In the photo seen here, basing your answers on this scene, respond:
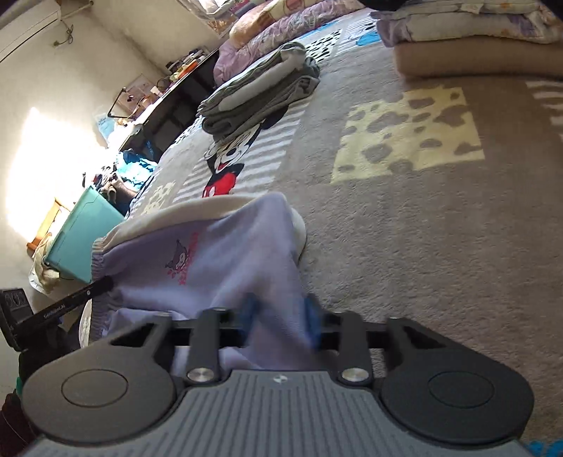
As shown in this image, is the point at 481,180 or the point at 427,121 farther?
the point at 427,121

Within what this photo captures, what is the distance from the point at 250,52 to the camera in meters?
1.068

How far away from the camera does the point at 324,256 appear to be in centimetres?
19.5

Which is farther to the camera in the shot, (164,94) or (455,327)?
(164,94)

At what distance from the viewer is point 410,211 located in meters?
0.168

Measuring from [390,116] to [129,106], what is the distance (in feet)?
6.607

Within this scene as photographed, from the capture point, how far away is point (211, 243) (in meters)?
0.197

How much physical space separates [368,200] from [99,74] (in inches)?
90.01

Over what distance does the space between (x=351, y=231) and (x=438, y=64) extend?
0.740ft

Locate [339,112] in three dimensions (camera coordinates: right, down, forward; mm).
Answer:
(77, -157, 299)

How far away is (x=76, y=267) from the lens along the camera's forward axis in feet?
3.457

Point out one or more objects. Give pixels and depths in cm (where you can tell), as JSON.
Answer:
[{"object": "teal plastic bin", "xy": [81, 243], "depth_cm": 107.7}, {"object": "trousers", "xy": [218, 260]}]

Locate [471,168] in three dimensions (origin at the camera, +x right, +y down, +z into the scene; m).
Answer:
(0.142, -0.050, 0.149)

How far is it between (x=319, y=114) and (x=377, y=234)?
22.3 cm

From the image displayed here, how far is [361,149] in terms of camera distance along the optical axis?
23.7cm

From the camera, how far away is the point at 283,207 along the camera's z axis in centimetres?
17.2

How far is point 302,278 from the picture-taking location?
196 millimetres
